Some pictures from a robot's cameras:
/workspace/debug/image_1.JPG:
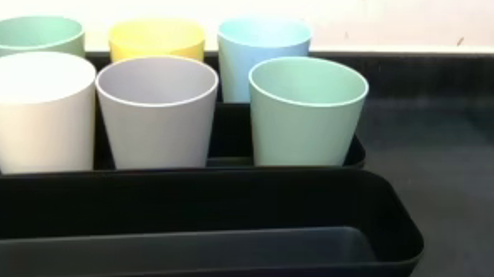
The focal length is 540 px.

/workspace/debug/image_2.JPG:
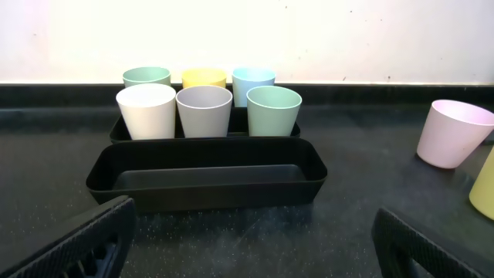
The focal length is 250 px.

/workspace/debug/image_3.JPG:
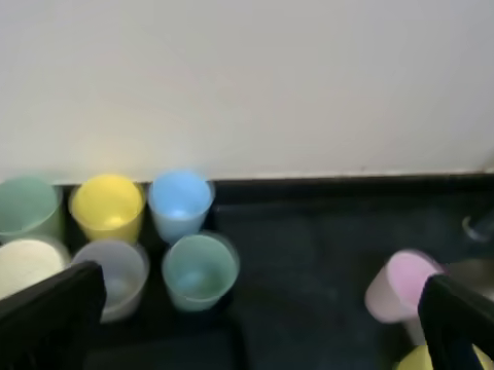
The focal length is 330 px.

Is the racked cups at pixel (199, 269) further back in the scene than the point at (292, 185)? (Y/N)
N
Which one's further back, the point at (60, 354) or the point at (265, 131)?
the point at (265, 131)
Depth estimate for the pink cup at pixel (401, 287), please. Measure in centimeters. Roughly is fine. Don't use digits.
forty-two centimetres
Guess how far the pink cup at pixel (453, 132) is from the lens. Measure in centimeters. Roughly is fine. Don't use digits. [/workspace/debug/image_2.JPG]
thirty-three centimetres
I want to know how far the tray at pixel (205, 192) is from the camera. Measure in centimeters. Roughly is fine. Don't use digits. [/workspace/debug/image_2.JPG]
twenty-six centimetres
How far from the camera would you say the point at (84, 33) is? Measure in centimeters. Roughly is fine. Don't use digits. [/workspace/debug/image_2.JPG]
forty-one centimetres
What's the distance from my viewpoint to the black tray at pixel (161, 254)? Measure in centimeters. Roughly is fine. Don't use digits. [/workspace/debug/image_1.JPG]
thirty-two centimetres
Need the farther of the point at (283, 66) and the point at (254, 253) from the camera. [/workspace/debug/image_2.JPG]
the point at (283, 66)
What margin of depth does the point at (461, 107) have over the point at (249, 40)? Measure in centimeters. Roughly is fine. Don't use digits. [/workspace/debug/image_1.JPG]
nine centimetres
